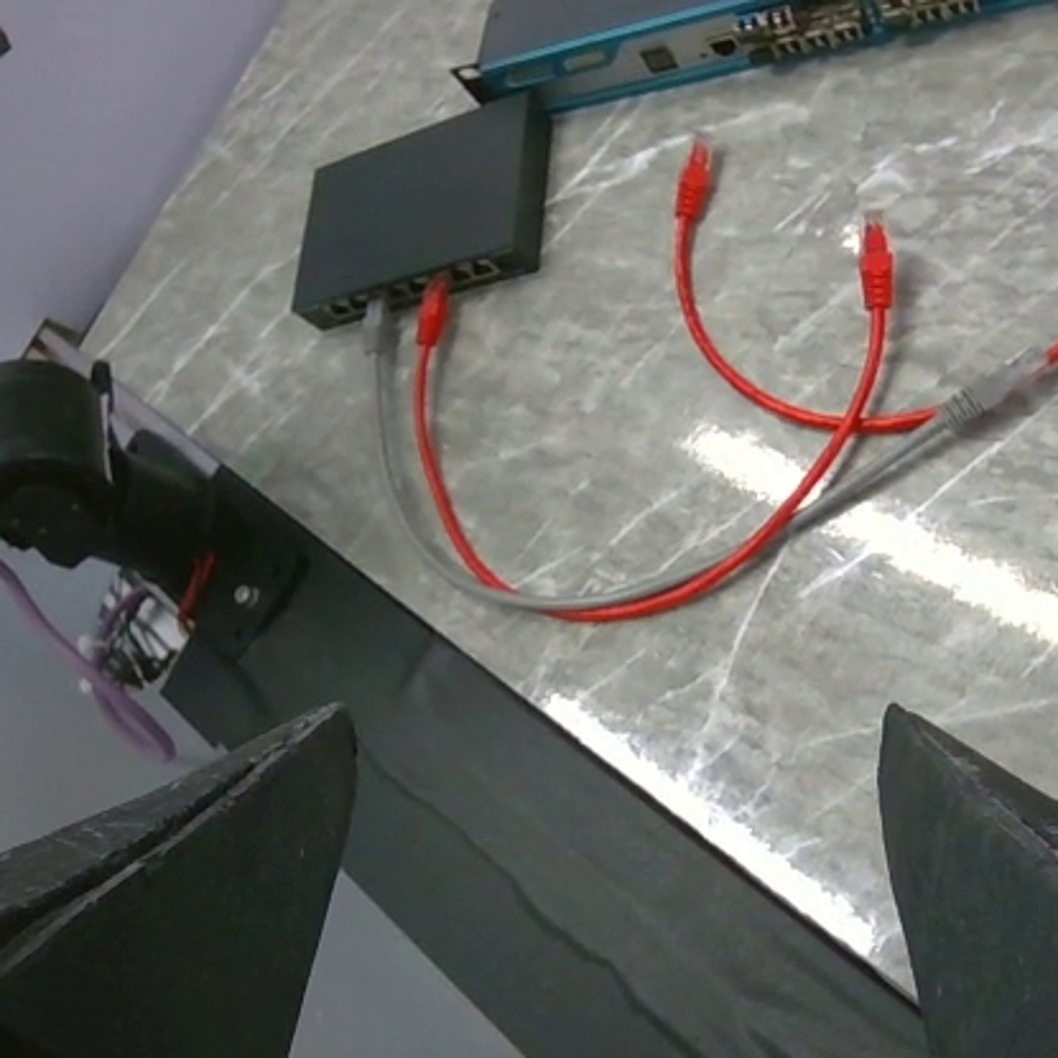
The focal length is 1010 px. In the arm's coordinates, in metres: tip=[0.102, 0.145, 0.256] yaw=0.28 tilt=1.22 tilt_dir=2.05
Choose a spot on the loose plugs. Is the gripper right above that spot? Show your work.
Loose plugs: at (694, 174)
Where the gripper would land: (968, 835)
Offset right in the image: about -0.101 m
Offset up in the image: about 0.317 m
Image right, in the arm's axes = (cos(yaw), sin(yaw)) = (cos(0.28), sin(0.28)) = (0.961, 0.276)
Image up, in the arm's axes = (-sin(yaw), cos(yaw)) = (-0.276, 0.961)
Move = offset right * image right + offset up * image up = -0.101 * (0.961, 0.276) + 0.317 * (-0.276, 0.961) = (-0.185, 0.277) m
New position = tip + move = (0.102, 0.145) + (-0.185, 0.277) = (-0.083, 0.422) m
Distance to move = sqrt((-0.185)^2 + 0.277^2) = 0.333 m
Lined up (within 0.02 m)? 0.333 >= 0.02, so no
